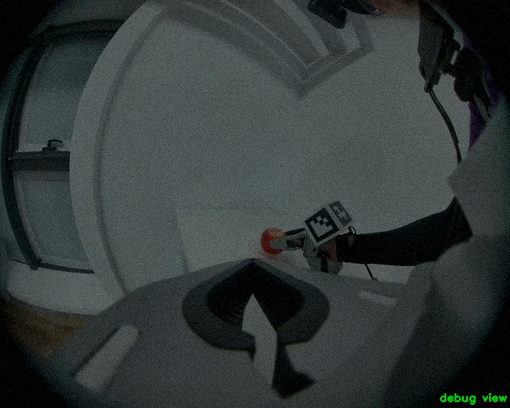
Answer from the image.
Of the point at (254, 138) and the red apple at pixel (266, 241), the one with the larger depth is the point at (254, 138).
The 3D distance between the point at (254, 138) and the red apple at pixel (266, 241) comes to 509 millimeters.
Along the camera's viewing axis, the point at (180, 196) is 462 millimeters out.
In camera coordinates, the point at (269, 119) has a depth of 593 millimeters.
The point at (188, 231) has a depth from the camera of 348 millimeters.
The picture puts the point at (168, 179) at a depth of 413 millimeters.
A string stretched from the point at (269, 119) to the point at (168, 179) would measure 589 millimeters.
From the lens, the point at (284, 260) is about 346 millimeters away.
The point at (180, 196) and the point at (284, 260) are 474 millimeters apart.
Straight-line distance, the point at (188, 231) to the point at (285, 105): 853 millimeters.
